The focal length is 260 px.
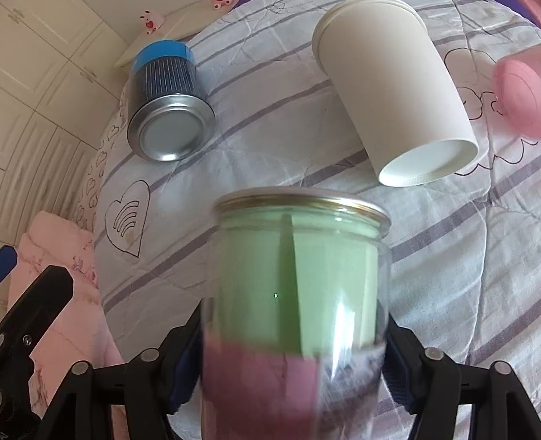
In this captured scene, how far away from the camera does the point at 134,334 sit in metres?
0.160

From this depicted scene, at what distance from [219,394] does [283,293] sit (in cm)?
3.9

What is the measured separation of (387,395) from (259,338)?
0.081 metres

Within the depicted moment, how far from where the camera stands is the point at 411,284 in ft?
0.354

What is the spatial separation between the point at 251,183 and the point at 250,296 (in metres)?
0.099

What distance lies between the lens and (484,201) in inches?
4.11

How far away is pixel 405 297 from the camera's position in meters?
0.107

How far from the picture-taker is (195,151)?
0.187 metres

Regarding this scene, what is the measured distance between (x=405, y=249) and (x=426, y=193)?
3.3 centimetres

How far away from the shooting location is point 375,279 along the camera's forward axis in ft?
0.261

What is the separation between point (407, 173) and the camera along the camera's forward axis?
11.4cm

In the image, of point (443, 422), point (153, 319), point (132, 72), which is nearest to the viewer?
point (443, 422)

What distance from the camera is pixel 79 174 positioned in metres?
1.406

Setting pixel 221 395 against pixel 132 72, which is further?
pixel 132 72

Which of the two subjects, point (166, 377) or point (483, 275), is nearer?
point (166, 377)

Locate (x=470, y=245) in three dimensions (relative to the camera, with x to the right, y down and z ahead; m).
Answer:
(0.099, 0.011, 0.101)

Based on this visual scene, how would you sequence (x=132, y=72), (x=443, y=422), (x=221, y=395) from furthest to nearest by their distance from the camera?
(x=132, y=72) > (x=221, y=395) > (x=443, y=422)

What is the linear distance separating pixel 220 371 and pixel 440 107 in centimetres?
12.5

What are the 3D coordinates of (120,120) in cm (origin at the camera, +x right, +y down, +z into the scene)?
(-80.3, -53.6, 115.0)

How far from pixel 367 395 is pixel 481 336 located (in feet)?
0.239

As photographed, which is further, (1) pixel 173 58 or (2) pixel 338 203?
(1) pixel 173 58

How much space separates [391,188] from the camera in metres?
0.128

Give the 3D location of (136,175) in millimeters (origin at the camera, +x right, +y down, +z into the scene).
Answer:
(-120, -41, 209)
